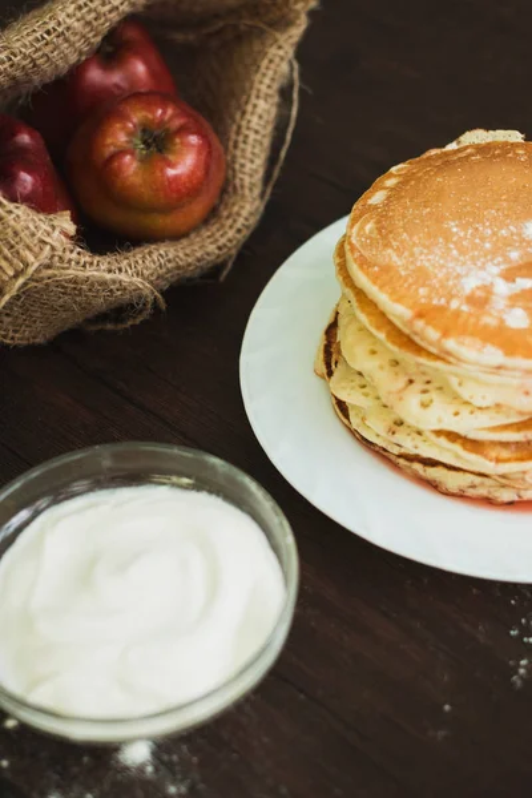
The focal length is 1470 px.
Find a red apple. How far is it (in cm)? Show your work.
Location: (146, 166)
Edge pixels: (67, 161), (224, 173)
Size in the image = sqrt((224 - 67)^2 + (173 - 161)^2) = 157 px
True size: about 7.3 cm
Distance from the camera = focal length * true size / size in the image = 1470 * 7.3 / 157 = 68.4 cm
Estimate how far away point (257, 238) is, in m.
0.730
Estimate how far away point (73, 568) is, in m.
0.547
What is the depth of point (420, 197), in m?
0.612
